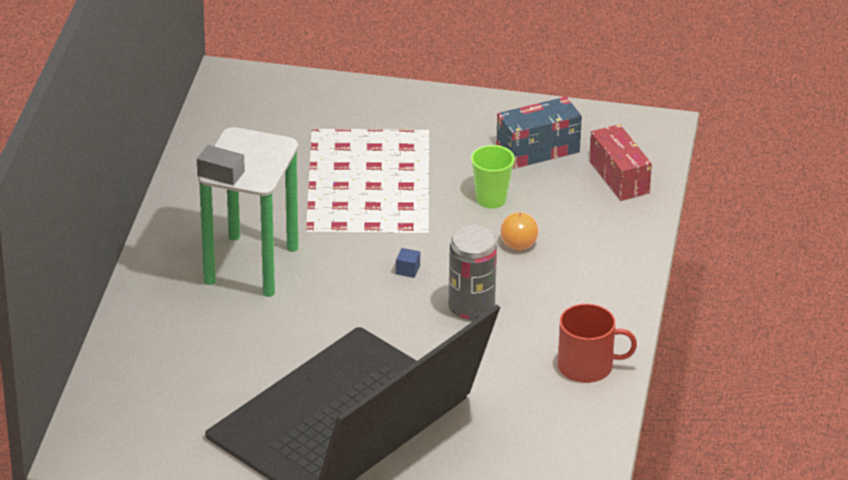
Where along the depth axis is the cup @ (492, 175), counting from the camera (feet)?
16.8 feet

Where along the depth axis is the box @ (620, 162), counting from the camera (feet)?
17.0 feet

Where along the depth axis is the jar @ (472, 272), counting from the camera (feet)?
16.0 feet

